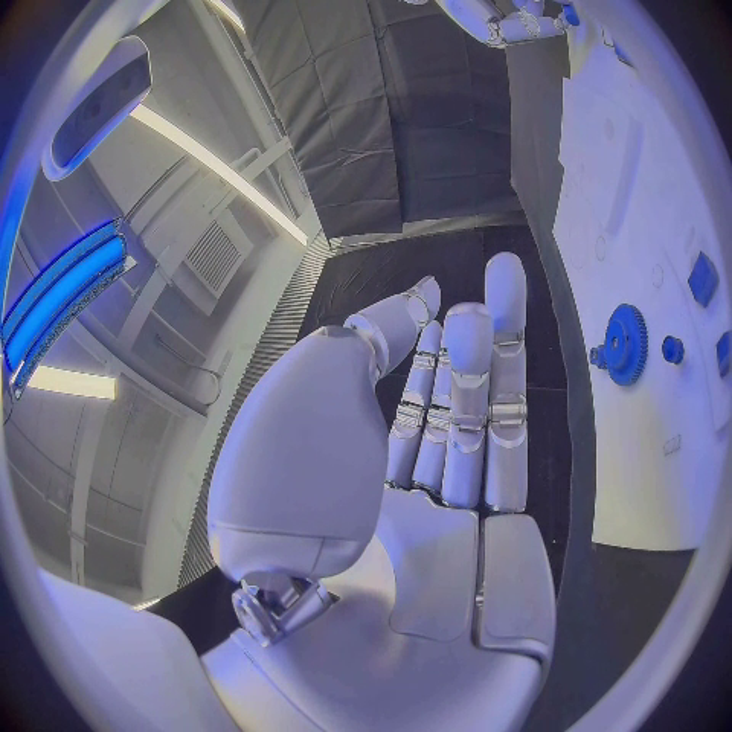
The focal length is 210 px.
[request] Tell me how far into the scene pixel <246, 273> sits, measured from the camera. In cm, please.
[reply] 174.5 cm
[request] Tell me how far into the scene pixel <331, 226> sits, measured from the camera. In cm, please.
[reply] 127.1 cm
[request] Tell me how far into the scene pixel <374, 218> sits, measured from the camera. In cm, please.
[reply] 115.8 cm
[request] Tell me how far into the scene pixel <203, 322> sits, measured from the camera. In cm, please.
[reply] 143.5 cm
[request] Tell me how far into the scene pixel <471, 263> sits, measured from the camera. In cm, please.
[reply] 91.1 cm
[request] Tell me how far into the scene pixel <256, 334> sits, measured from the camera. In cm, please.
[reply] 137.0 cm
